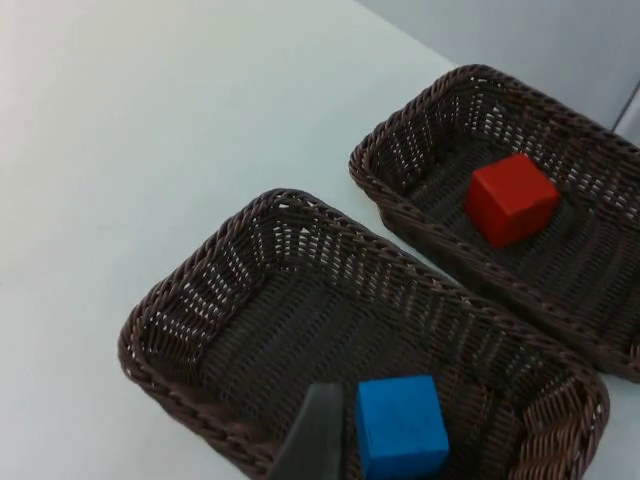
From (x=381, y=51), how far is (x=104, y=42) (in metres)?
0.306

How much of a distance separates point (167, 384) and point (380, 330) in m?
0.168

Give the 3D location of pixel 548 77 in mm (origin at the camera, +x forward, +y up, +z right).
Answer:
(593, 174, 222)

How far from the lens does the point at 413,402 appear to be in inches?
15.23

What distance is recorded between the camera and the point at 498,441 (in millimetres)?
426

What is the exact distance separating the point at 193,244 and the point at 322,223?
12.6 cm

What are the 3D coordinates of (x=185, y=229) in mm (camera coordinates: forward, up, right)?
(539, 25, -118)

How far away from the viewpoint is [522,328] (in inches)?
16.43

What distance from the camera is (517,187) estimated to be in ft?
1.584

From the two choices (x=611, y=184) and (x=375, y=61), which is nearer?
(x=611, y=184)

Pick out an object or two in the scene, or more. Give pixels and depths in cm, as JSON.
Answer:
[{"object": "blue cube", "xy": [400, 427], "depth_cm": 37.7}, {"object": "red cube", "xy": [510, 198], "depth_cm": 47.7}]

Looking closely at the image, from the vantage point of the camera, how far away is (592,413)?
1.261 feet

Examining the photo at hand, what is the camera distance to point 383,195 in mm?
475

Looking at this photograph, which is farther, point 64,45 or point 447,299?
point 64,45

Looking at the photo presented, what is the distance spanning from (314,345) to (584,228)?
25.9cm

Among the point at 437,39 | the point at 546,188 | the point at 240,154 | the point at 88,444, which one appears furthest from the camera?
the point at 437,39

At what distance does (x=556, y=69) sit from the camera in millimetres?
582

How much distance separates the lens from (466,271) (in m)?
0.456
